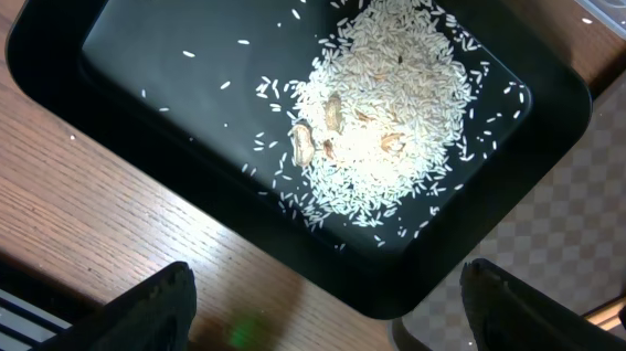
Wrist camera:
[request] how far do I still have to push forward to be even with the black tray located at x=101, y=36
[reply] about 15.1 cm
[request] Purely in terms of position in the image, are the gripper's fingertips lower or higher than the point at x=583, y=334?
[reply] higher
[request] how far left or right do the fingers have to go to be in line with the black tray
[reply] left 13.5 cm
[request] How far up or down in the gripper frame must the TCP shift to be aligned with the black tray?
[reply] up 4.1 cm
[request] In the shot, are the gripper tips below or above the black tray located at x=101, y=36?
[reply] below
